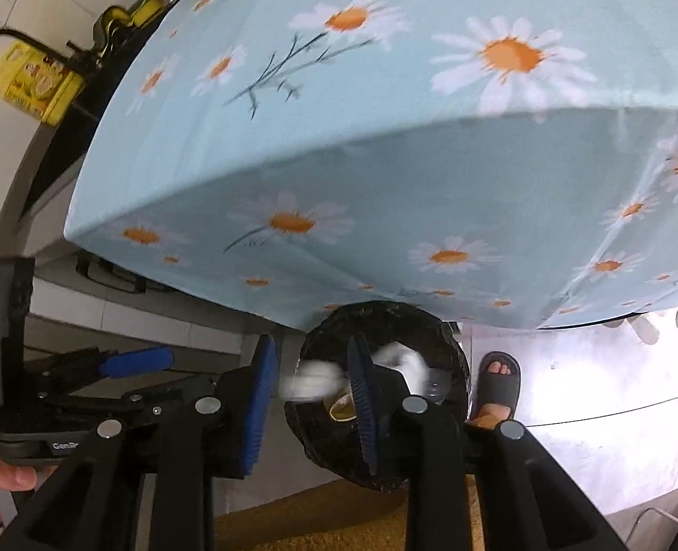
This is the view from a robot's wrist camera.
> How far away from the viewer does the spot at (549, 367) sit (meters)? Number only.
0.743
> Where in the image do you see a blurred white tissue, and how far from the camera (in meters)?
(312, 383), 0.453 m
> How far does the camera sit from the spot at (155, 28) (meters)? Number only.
0.350
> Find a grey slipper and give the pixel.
(499, 380)
